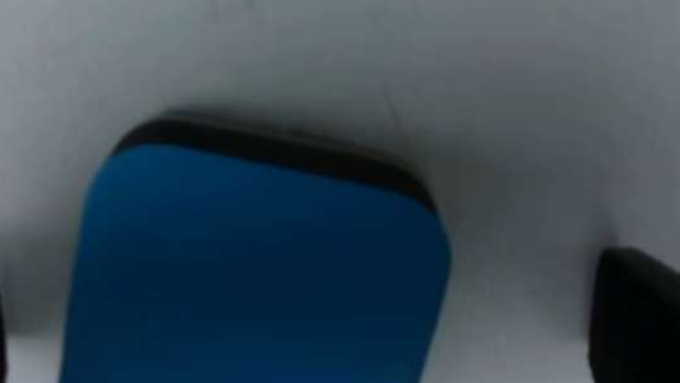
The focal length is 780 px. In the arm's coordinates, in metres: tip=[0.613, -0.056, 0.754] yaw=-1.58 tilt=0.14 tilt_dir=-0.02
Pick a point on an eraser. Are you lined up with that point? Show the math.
Eraser: at (260, 275)
Where the gripper would land: (290, 292)
Offset right in the image ≈ -0.005 m
Offset up in the image ≈ 0.006 m
Image right, in the arm's axes = (cos(yaw), sin(yaw)) = (cos(-1.58), sin(-1.58)) = (-0.009, -1.000)
Image up, in the arm's axes = (-sin(yaw), cos(yaw)) = (1.000, -0.009)
Move = offset right × image right + offset up × image up = -0.005 × (-0.009, -1.000) + 0.006 × (1.000, -0.009) = (0.006, 0.005) m
New position = tip + move = (0.613, -0.056) + (0.006, 0.005) = (0.619, -0.051) m
Length of the move = √(0.006² + 0.005²) = 0.008 m
Lined up (within 0.02 m)? 0.008 < 0.02, so yes
